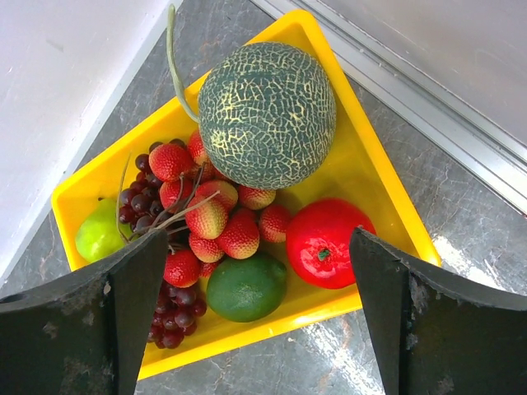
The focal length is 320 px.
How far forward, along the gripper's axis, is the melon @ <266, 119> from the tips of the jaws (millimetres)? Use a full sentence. The melon @ <266, 119> lies ahead of the gripper tips, along the gripper axis, by 100 mm.
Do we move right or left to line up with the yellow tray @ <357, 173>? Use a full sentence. To line up with the yellow tray @ <357, 173>, the gripper must shift right.
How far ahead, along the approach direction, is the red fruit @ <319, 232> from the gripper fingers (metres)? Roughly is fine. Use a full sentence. Looking down the gripper's axis, the fingertips are behind the red fruit @ <319, 232> by 0.06 m.
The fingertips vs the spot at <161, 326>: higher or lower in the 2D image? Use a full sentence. The fingertips are higher in the 2D image.
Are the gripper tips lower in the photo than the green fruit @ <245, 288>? No.
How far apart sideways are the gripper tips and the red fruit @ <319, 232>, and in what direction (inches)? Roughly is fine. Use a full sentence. The left/right gap between the gripper fingers and the red fruit @ <319, 232> measures 2 in to the right.
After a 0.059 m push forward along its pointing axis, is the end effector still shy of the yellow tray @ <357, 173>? Yes.
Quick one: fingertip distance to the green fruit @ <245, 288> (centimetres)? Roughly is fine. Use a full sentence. The distance from the fingertips to the green fruit @ <245, 288> is 15 cm.
